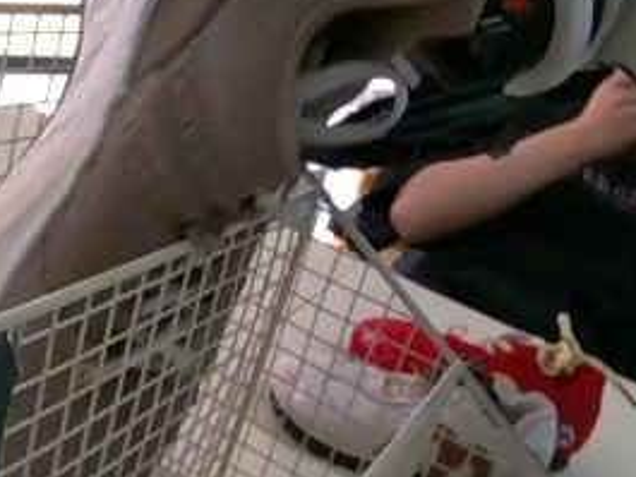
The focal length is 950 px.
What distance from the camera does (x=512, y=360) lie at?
0.597 m

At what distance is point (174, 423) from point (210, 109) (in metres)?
0.122

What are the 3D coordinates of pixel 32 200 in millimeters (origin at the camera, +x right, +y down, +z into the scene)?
(-81, -11, 266)

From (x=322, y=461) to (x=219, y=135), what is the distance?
0.991 ft

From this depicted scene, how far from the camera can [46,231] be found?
0.264 meters

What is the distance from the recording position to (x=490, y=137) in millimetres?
349

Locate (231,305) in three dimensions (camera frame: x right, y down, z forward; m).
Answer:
(-0.028, 0.022, 0.310)

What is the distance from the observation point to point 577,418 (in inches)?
23.44

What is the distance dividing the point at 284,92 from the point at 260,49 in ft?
0.042

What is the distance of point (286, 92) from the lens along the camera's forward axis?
25.3 cm

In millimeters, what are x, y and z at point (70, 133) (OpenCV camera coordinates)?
(-70, -30, 266)

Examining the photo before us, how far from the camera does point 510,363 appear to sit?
59.5 cm

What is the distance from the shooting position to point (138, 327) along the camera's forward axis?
0.881 feet

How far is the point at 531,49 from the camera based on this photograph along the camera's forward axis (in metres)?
0.333

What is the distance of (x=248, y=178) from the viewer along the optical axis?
10.20 inches
